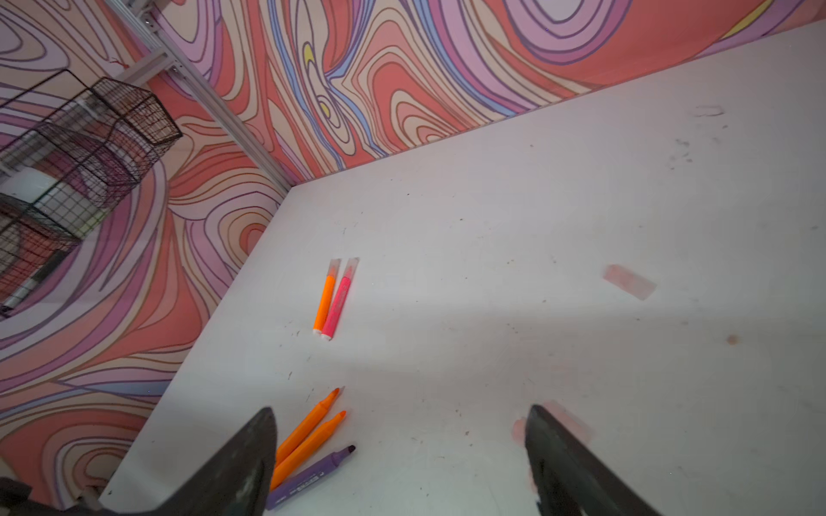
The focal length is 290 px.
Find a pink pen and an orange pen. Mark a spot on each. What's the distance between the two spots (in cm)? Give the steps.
Pink pen: pixel (331, 323), depth ≈ 43.8 cm
Orange pen: pixel (316, 439), depth ≈ 33.5 cm
Difference in the image plane ≈ 10.4 cm
Depth difference = 43.8 - 33.5 = 10.3 cm
Straight-line distance = √(difference in the image plane² + depth difference²) = √(10.4² + 10.3²) = 14.6 cm
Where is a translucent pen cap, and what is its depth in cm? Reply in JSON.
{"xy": [354, 260], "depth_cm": 50.9}
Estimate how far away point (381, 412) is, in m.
0.329
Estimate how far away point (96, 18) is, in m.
0.561
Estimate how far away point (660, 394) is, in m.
0.227
